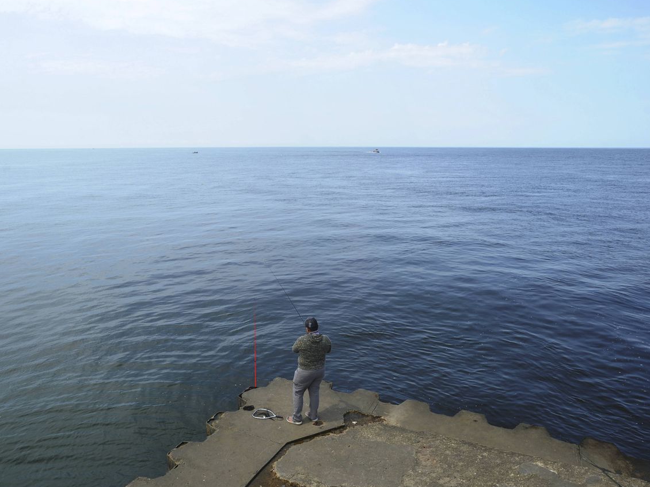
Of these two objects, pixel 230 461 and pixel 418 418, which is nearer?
pixel 230 461

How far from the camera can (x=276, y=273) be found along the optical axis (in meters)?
22.0

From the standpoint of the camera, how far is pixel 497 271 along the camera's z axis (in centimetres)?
2233

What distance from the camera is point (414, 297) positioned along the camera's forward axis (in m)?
18.6

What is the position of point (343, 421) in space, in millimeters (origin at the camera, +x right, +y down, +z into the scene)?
(341, 3375, 8933)

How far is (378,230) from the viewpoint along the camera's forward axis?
3199 cm

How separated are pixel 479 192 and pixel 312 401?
53066 mm

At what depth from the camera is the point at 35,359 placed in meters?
13.4

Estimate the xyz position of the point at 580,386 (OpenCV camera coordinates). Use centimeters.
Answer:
(643, 362, 1220)

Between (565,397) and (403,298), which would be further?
(403,298)

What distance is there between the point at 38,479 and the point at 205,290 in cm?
1119

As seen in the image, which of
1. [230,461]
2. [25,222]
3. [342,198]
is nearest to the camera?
[230,461]

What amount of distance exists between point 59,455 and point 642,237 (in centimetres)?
3314

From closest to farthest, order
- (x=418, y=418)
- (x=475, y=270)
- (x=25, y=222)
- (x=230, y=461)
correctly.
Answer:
(x=230, y=461) → (x=418, y=418) → (x=475, y=270) → (x=25, y=222)

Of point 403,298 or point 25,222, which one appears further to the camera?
point 25,222

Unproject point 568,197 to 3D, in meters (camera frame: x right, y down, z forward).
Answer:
(25.96, -4.89, 51.68)

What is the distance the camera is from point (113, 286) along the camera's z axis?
19.8 m

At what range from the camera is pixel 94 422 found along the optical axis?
34.1 ft

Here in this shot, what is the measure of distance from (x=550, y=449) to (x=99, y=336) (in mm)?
12902

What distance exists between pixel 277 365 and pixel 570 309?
36.4 ft

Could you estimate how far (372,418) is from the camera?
29.9 feet

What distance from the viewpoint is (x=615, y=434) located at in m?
10.2

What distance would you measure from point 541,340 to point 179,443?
11.1m
